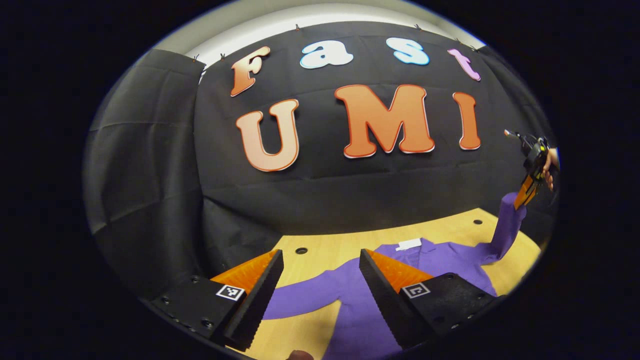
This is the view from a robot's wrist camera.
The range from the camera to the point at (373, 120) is 55.2 centimetres.
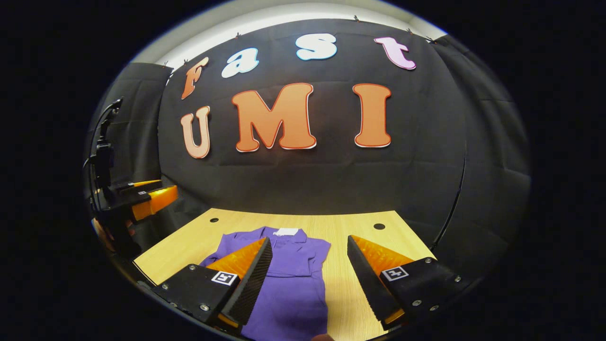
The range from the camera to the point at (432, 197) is 57.1 centimetres.
